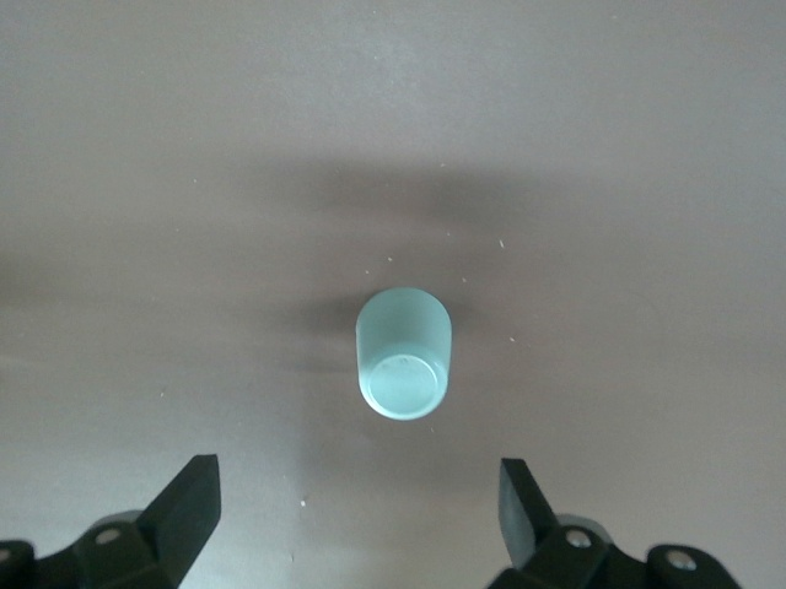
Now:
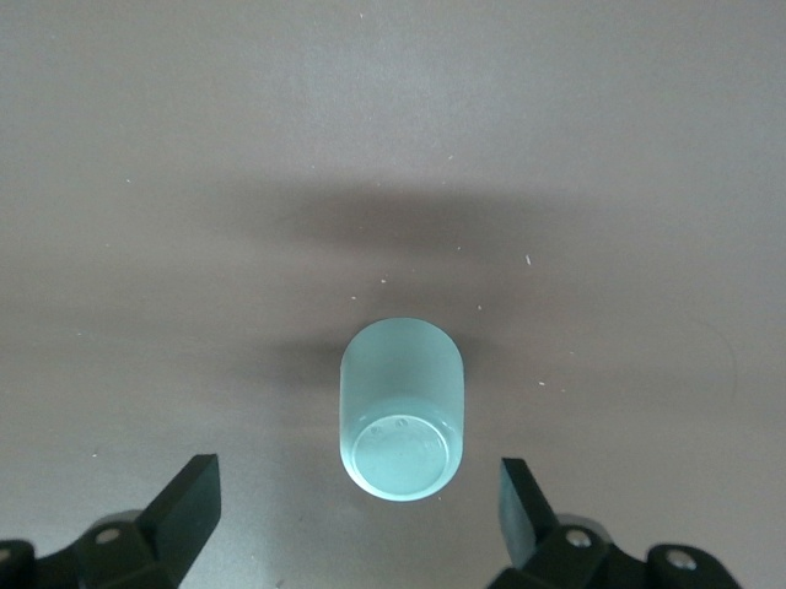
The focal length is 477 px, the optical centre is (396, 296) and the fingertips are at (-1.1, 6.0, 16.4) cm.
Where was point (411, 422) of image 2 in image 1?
[410, 360]
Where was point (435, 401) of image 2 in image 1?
[428, 346]
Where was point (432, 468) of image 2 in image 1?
[426, 394]
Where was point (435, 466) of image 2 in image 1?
[427, 393]
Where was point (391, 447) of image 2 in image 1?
[395, 378]
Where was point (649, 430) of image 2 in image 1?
[595, 377]
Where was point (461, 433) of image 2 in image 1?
[447, 370]
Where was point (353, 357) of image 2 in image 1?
[366, 317]
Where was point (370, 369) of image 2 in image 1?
[379, 325]
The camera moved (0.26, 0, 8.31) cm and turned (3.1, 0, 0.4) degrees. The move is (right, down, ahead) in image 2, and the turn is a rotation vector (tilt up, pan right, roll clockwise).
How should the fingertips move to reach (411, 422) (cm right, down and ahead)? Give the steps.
Same point in image 1: (410, 360)
Lens distortion: small
Without the rotation = (410, 360) rotated by (-3.1, 0, -0.4) degrees = (411, 386)
Parallax in y = 386 - 422 = -36 px
Pixels from centre = 386 - 296 = 90 px
Depth = (focal length * move down - pixels from centre * move ahead) / parallax = (477 * 0 - 90 * 8.31) / (-36) = (0 - 747.9) / (-36) = -747.9 / (-36) = 20.8 cm
Right of the camera = (x - centre x) * depth / focal length = (411 - 396) * 20.8 / 477 = 0.7 cm
Down from the camera = (y - centre y) * depth / focal length = (422 - 296) * 20.8 / 477 = 5.5 cm
Offset = (right, down, depth) - fingertips = (0.7, 5.5, 20.8) - (-1.1, 6.0, 16.4) = (1.8, -0.5, 4.4) cm
Would the fingertips close on that exact spot? no
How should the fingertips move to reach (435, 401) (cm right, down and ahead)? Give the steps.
Same point in image 1: (428, 346)
Lens distortion: small
Without the rotation = (428, 346) rotated by (-3.1, 0, -0.4) degrees = (429, 372)
Parallax in y = 372 - 401 = -29 px
Pixels from centre = 372 - 296 = 76 px
Depth = (focal length * move down - pixels from centre * move ahead) / parallax = (477 * 0 - 76 * 8.31) / (-29) = (0 - 631.56) / (-29) = -631.56 / (-29) = 21.8 cm
Right of the camera = (x - centre x) * depth / focal length = (435 - 396) * 21.8 / 477 = 1.8 cm
Down from the camera = (y - centre y) * depth / focal length = (401 - 296) * 21.8 / 477 = 4.8 cm
Offset = (right, down, depth) - fingertips = (1.8, 4.8, 21.8) - (-1.1, 6.0, 16.4) = (2.9, -1.2, 5.4) cm
Would the fingertips close on that exact spot? no
